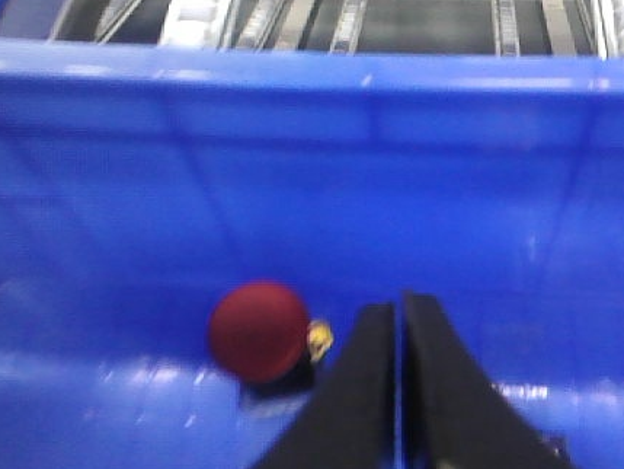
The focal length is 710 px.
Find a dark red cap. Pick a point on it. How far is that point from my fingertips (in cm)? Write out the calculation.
Where the fingertips would meet: at (399, 351), depth ≈ 11.7 cm
Dark red cap: at (259, 325), depth ≈ 26.0 cm
Ahead = object depth - fingertip depth = 26.0 - 11.7 = 14.3 cm
Right of the fingertips ≈ -5.0 cm
Down from the fingertips ≈ 2.9 cm
Straight-line distance = √(ahead² + right² + down²) = √(14.3² + (-5.0)² + 2.9²) = 15.4 cm
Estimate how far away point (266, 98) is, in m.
0.224
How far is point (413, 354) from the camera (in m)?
0.095
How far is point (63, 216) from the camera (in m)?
0.297
